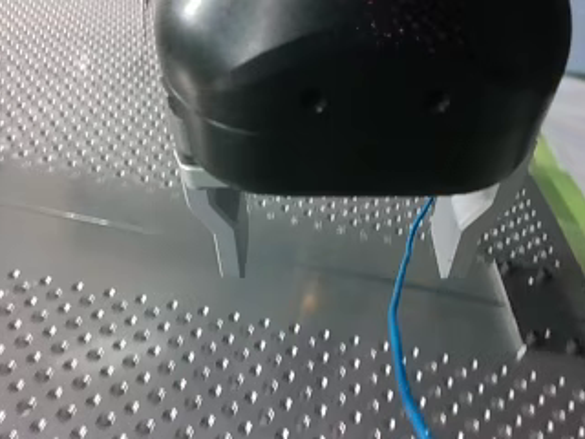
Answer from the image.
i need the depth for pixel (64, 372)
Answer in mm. 300 mm
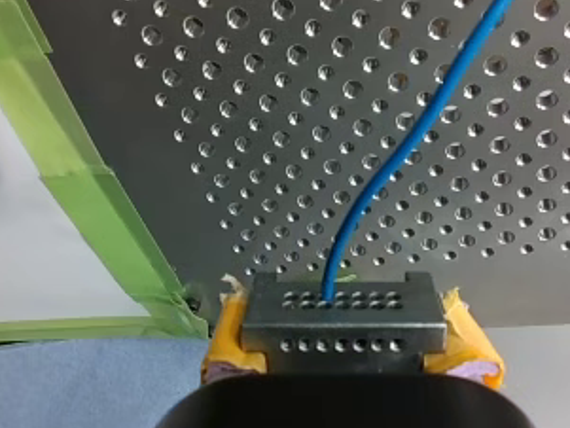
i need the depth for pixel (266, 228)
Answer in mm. 325 mm
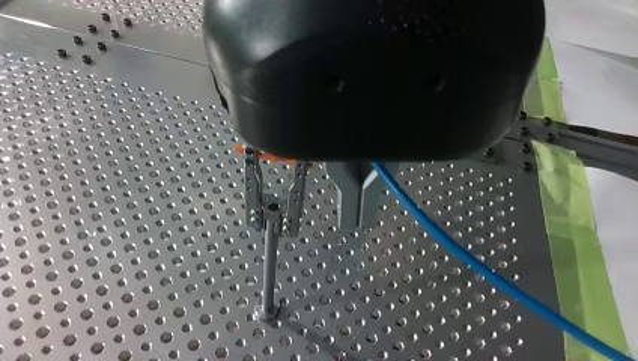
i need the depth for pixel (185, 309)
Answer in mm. 336 mm
